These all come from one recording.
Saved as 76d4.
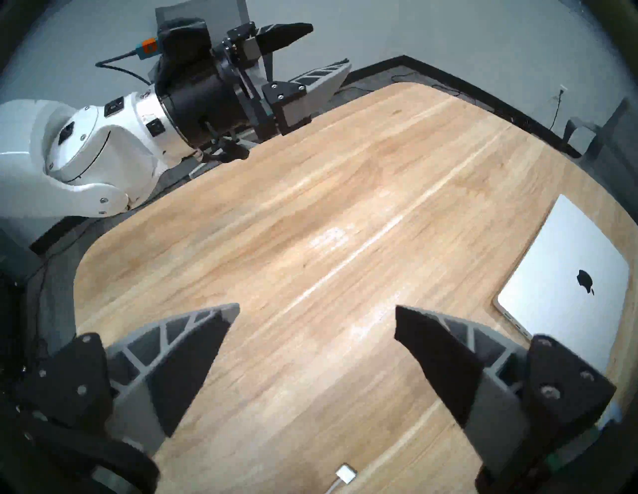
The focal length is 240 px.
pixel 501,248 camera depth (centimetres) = 34.0
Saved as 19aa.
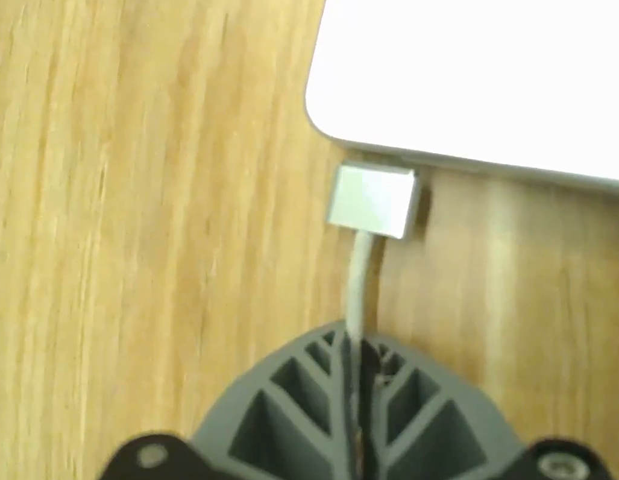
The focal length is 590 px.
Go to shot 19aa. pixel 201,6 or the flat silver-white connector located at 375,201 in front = flat silver-white connector located at 375,201
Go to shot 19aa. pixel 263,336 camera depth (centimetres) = 13.0
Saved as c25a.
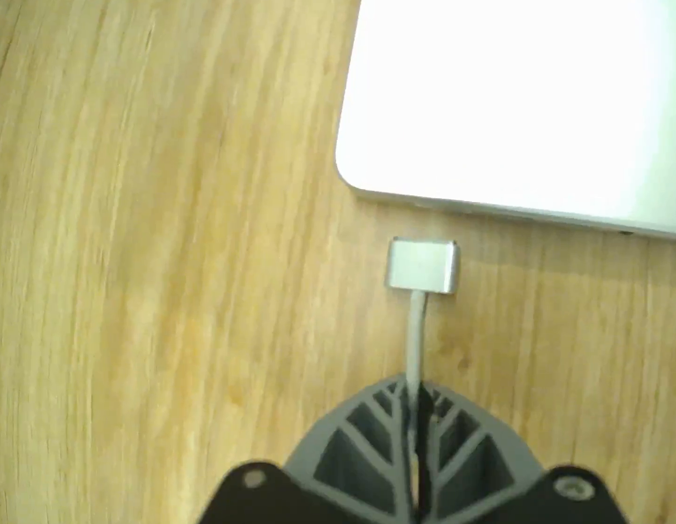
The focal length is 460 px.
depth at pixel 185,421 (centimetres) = 13.2
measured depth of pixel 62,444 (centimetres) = 14.0
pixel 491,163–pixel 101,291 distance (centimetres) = 11.7
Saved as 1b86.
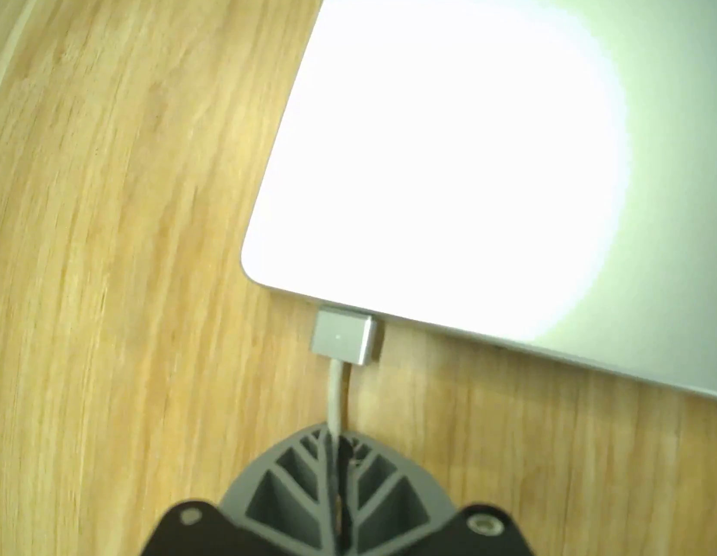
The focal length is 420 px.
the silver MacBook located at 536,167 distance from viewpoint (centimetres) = 10.9
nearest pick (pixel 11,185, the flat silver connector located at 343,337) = flat silver connector located at 343,337
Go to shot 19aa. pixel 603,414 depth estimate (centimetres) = 10.6
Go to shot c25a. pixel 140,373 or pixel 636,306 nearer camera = pixel 636,306
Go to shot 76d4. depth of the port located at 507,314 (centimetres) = 27.6
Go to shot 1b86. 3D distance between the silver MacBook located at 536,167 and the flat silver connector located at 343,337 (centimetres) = 6.7
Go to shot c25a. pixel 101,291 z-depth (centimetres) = 14.0
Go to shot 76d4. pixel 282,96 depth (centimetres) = 18.7
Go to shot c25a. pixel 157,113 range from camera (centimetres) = 14.0
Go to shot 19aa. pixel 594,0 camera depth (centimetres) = 9.6
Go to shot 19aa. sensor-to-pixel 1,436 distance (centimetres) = 15.3
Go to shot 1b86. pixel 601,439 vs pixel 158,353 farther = pixel 158,353
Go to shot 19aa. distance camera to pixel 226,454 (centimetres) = 8.3
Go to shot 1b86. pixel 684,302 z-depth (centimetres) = 9.7
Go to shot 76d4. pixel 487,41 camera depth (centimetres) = 153.8
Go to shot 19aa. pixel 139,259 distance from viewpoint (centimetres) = 14.2
